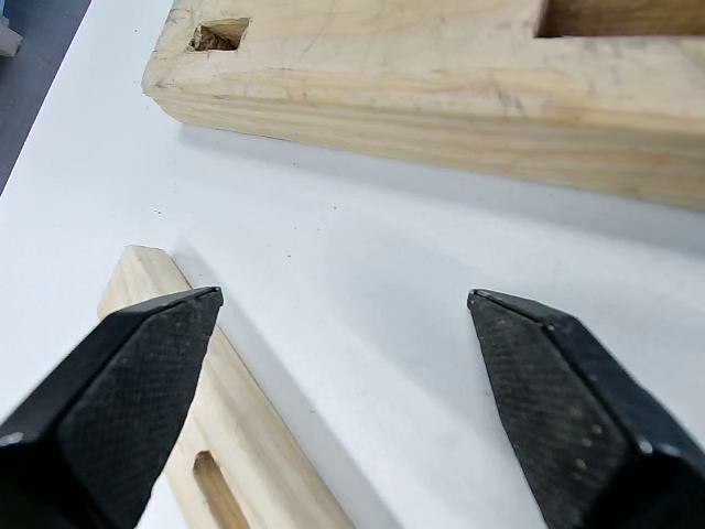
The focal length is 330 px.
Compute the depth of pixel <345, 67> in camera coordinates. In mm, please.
Depth: 101 mm.
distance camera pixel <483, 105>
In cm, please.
That's 7.7 cm.
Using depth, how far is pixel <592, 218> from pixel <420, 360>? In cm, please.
It's about 6.1 cm.
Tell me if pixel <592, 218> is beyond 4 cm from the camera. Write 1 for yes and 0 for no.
1
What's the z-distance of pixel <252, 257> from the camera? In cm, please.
Roughly 14.6 cm from the viewpoint.
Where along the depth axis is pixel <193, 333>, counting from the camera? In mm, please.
It's 86 mm away.
